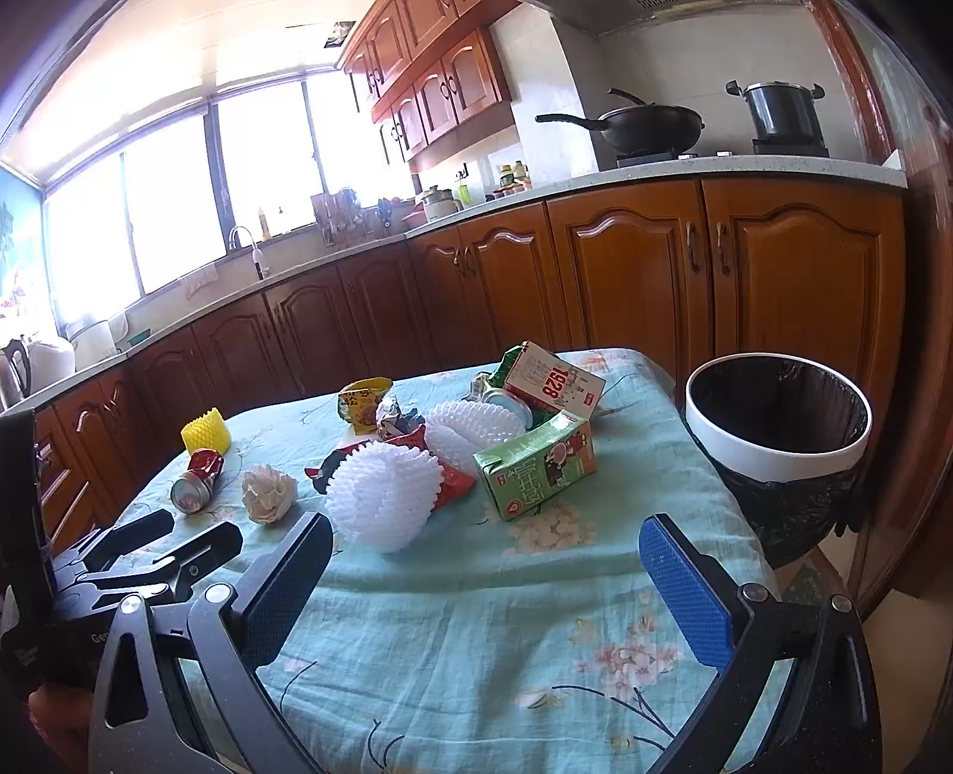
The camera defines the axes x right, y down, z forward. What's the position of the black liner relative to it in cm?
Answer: (34.9, -0.5, 32.5)
